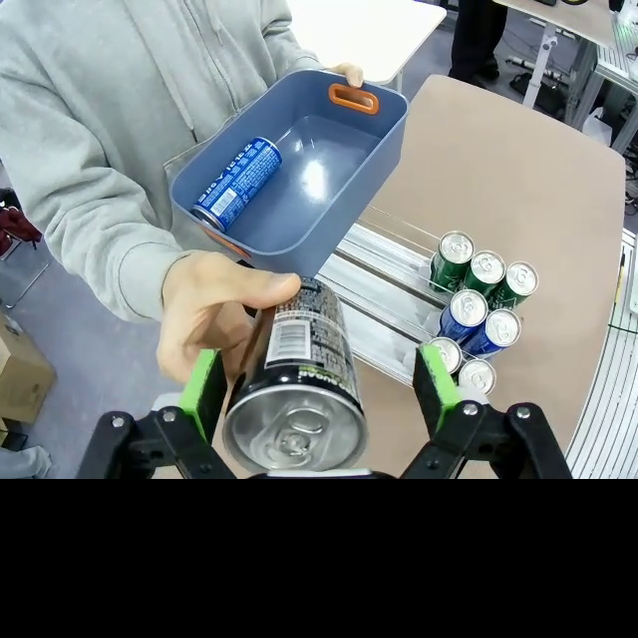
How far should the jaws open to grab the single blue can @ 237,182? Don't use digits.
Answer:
five centimetres
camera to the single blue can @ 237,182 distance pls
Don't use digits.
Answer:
forty-four centimetres
